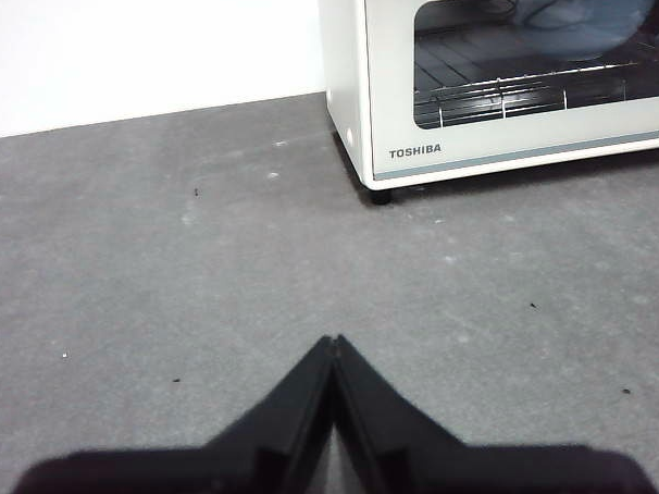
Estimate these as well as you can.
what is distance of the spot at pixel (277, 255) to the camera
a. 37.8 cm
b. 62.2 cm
a
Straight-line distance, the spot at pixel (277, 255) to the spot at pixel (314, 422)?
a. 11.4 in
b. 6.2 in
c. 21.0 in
a
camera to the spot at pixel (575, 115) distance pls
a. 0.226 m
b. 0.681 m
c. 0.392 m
c
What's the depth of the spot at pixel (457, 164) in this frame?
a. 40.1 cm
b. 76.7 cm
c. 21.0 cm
a
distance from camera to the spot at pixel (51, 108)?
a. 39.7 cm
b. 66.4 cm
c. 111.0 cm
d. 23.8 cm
b
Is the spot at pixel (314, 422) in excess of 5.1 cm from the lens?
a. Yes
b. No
a
